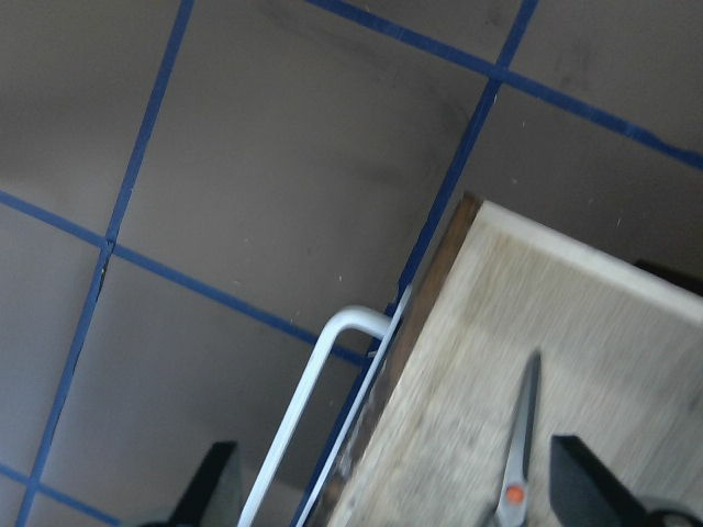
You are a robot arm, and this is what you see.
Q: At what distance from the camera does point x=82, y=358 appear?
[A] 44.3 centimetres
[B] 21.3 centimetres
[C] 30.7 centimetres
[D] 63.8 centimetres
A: A
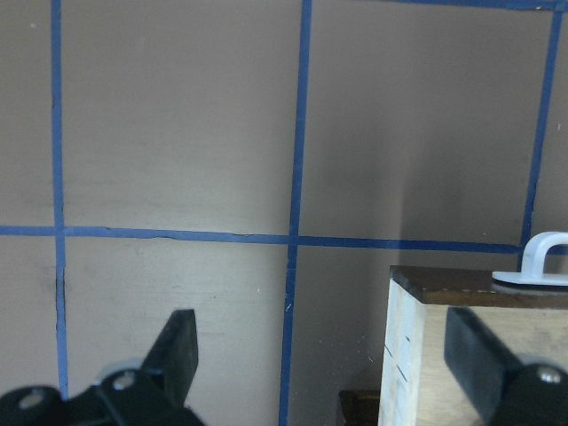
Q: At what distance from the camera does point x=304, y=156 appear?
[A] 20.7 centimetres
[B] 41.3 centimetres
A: B
